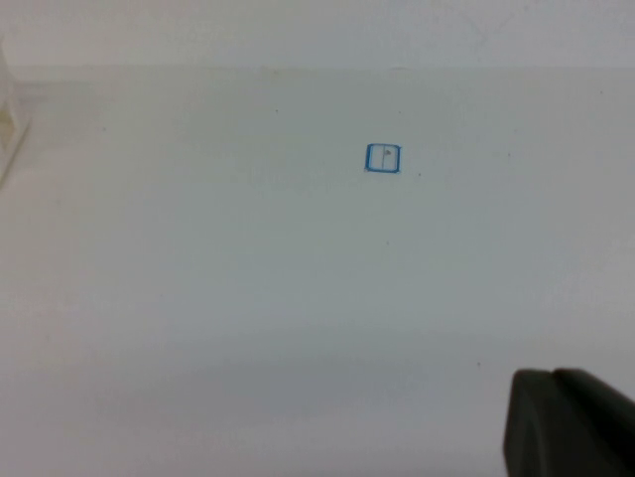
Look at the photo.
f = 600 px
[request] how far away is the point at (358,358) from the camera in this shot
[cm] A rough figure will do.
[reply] 26
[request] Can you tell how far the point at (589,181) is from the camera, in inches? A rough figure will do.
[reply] 14
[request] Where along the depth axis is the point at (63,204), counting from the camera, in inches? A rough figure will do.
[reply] 13
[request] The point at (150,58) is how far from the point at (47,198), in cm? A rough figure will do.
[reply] 15
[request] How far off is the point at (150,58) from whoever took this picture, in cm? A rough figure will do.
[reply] 43
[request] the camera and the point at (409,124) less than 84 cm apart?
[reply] yes
